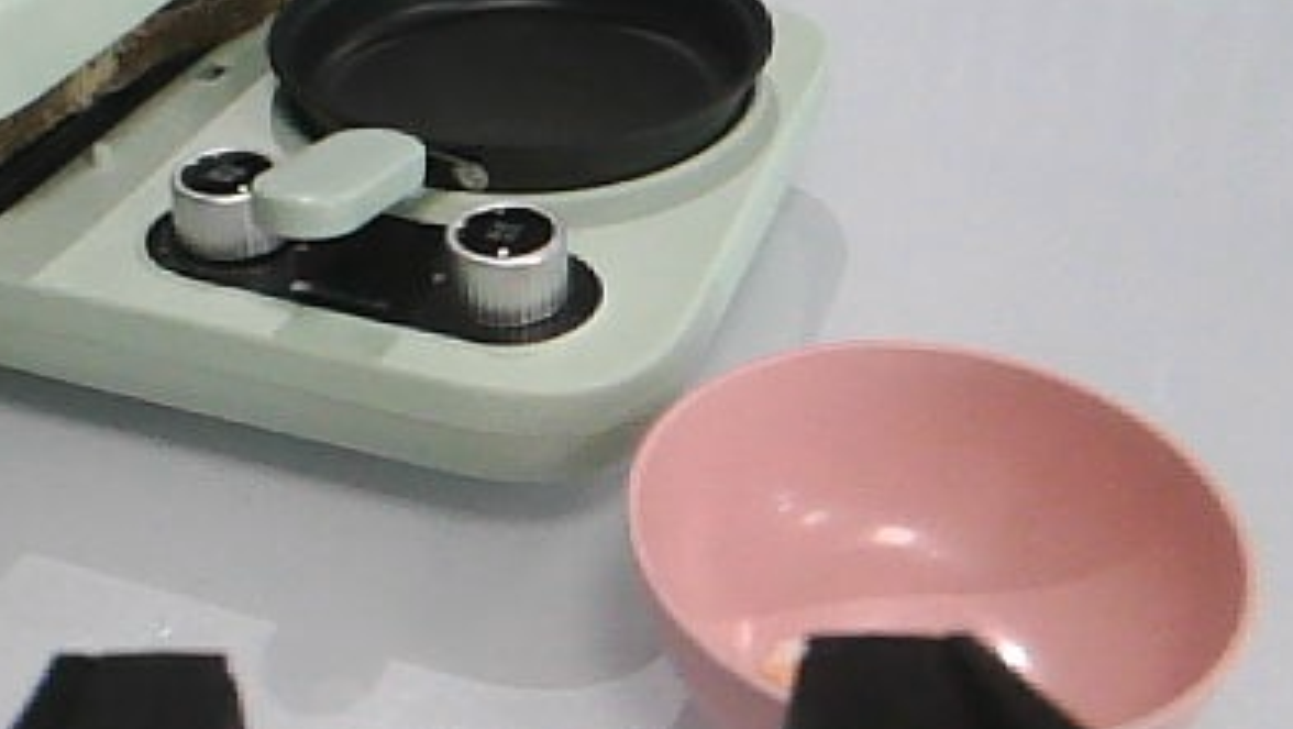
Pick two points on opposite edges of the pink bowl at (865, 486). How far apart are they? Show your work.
Physical size: about 13.0 cm
Edges: (639, 562), (1239, 536)
Size in pixels = sqrt((1239 - 639)^2 + (562 - 536)^2) = 601 px
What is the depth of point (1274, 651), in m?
0.403
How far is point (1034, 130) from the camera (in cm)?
62.7
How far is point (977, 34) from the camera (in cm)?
69.8
